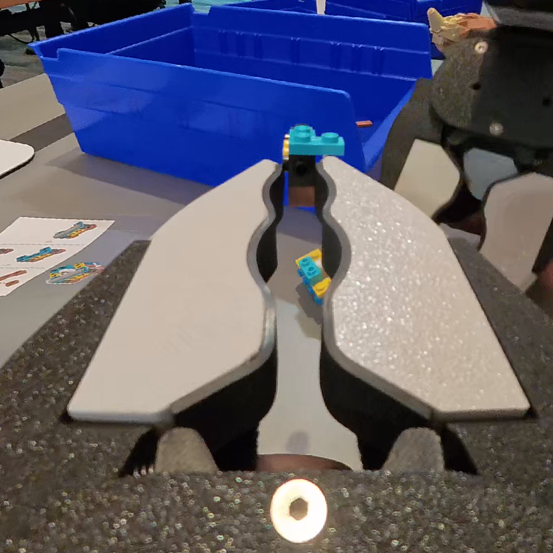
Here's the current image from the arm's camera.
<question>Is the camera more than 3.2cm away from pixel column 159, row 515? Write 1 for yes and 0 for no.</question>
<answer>1</answer>
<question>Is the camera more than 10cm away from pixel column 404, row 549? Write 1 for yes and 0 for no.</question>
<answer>0</answer>
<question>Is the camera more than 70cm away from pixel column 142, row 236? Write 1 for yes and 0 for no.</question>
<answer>0</answer>
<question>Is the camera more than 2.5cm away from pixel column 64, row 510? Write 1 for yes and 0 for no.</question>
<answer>1</answer>
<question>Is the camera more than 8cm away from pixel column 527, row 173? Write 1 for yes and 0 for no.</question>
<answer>1</answer>
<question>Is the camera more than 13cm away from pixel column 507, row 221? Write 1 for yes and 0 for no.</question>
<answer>1</answer>
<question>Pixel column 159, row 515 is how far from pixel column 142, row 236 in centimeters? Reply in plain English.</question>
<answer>distance from pixel column 142, row 236 to pixel column 159, row 515 is roughly 28.2cm</answer>
